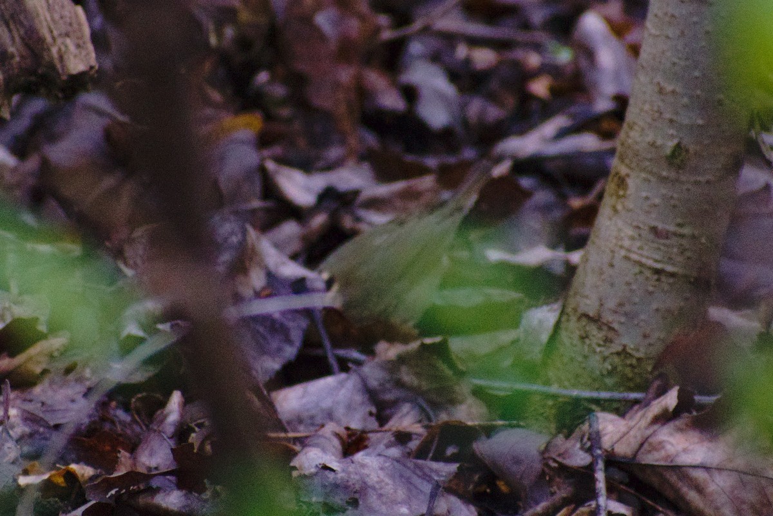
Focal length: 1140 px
Q: Estimate the distance that separates the spot at pixel (662, 377) and the small stick at (574, 391). No need to be exact.
A: About 45 millimetres
Q: Where along the depth axis is the spot at pixel (715, 157), counting from the camera? No need to be exact.
A: About 542 millimetres
Q: Camera-wise, the small stick at (574, 391) or the spot at pixel (383, 272), which is closer?
A: The small stick at (574, 391)
Q: What distance separates the spot at pixel (715, 157) from the spot at pixel (526, 355)? No need to be exact.
A: About 158 millimetres
